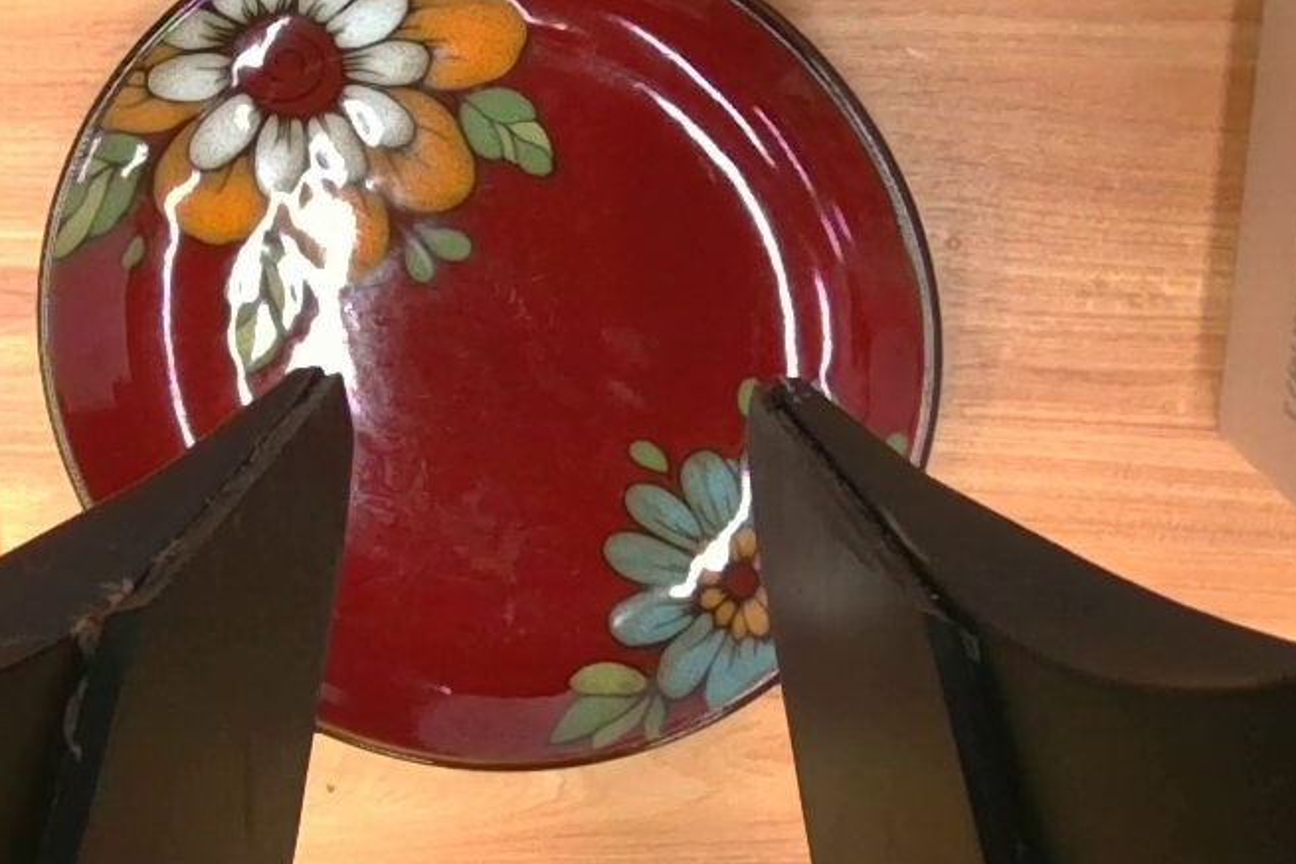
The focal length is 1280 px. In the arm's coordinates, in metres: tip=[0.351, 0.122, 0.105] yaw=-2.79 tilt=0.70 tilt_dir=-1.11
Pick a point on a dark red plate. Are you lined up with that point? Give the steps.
Dark red plate: at (578, 196)
Where the gripper would land, going straight down: (588, 262)
Gap right in the image ≈ -0.002 m
Gap up in the image ≈ 0.011 m
Image right, in the arm's axes = (cos(yaw), sin(yaw)) = (cos(-2.79), sin(-2.79)) = (-0.939, -0.344)
Image up, in the arm's axes = (-sin(yaw), cos(yaw)) = (0.344, -0.939)
Move = gap right × image right + gap up × image up = -0.002 × (-0.939, -0.344) + 0.011 × (0.344, -0.939) = (0.006, -0.010) m
Goal = tip + move = (0.351, 0.122) + (0.006, -0.010) = (0.357, 0.112) m
Length of the move = √(0.006² + (-0.010)²) = 0.012 m
Lined up (within 0.02 m)? 0.012 < 0.02, so yes
